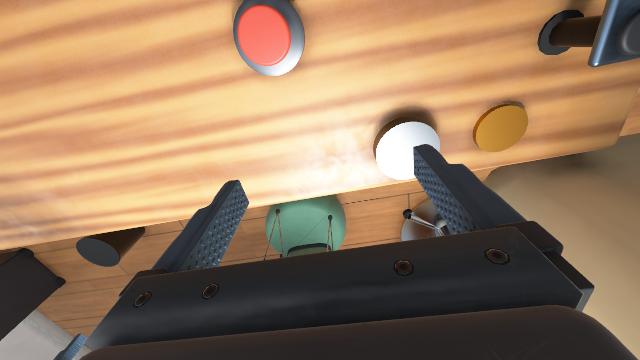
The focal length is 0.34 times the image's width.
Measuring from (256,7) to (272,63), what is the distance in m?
0.060

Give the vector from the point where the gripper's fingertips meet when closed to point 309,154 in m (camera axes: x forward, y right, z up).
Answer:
(0.262, -0.022, 0.043)

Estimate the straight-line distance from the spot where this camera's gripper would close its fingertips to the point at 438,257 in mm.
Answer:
101

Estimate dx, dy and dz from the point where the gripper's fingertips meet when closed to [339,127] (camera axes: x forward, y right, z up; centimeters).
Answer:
(23.6, 2.9, 8.4)

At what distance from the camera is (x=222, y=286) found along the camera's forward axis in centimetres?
6.4

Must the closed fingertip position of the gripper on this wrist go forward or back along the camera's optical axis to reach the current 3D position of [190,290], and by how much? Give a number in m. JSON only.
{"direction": "back", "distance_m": 0.088}

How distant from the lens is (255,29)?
11.29 inches

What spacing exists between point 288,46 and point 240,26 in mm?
61

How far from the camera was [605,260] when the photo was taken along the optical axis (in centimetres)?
32.1

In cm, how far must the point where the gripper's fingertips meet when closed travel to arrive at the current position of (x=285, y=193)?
31.4

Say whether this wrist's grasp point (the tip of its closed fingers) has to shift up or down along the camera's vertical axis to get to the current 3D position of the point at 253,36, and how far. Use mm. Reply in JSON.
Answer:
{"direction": "up", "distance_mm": 175}

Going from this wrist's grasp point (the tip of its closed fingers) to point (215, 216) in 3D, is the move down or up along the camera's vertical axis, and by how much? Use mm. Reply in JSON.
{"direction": "down", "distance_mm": 21}

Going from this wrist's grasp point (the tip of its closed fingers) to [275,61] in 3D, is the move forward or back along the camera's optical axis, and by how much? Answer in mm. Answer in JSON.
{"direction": "forward", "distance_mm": 151}

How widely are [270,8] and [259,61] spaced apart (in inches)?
2.33

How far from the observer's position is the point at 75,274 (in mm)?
2085

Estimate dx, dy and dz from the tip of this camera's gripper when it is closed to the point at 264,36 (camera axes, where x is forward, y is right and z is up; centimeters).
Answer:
(13.7, -7.1, 17.5)

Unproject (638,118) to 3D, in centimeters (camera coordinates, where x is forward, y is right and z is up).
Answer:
(127.4, 172.1, 33.2)

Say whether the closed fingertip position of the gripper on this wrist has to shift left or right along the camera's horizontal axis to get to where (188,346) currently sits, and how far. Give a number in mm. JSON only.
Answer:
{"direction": "left", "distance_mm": 32}

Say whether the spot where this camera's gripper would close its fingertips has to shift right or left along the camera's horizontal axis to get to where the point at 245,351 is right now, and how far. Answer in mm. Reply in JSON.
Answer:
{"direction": "left", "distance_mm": 18}

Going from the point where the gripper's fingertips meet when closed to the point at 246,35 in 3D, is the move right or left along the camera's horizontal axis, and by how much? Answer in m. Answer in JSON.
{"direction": "left", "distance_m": 0.094}
